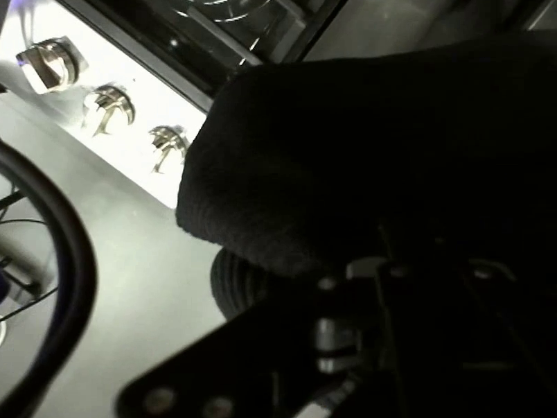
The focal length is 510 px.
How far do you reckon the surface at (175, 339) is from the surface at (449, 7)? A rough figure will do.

159 centimeters

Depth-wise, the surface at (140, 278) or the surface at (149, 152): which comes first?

The surface at (149, 152)

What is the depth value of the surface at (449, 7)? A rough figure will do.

50 centimeters

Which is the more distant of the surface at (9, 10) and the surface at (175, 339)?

The surface at (175, 339)

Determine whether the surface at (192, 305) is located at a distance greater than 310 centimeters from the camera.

No

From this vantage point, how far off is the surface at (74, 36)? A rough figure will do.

52 centimeters

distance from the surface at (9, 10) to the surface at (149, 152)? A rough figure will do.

19 centimeters

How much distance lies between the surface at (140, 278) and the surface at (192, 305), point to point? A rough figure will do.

19 centimeters

